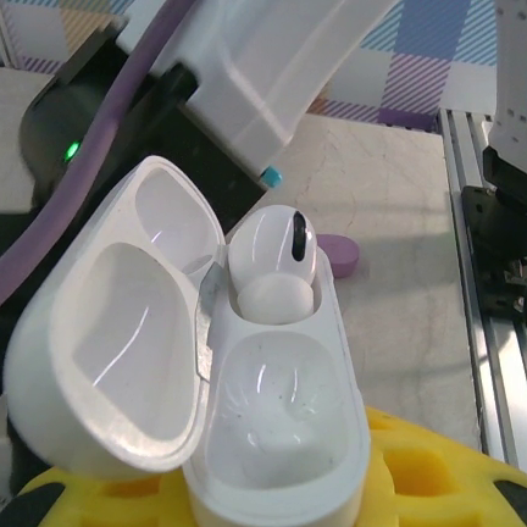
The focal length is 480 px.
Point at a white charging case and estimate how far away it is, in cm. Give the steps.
Position in the image: (138, 376)
Edges: (48, 277), (367, 463)
Size in the image = sqrt((367 - 48)^2 + (463 - 277)^2) = 369 px
Real size ≈ 4.2 cm
Distance = focal length * real size / size in the image = 480 * 4.2 / 369 = 5.5 cm
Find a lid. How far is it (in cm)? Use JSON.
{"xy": [107, 364], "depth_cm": 5.3}
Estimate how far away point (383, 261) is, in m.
0.493
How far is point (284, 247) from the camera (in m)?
0.077
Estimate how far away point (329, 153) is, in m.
0.633
